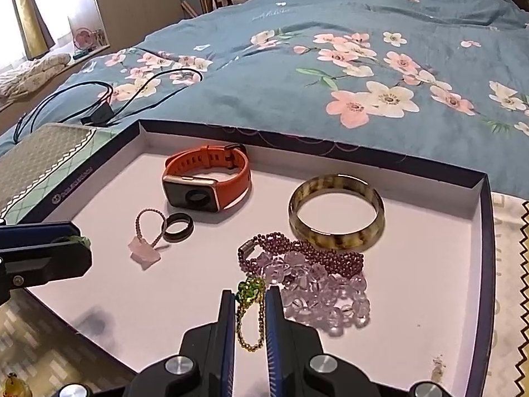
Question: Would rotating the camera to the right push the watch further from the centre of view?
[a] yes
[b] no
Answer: a

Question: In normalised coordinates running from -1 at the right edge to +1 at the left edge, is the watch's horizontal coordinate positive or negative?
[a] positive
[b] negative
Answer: a

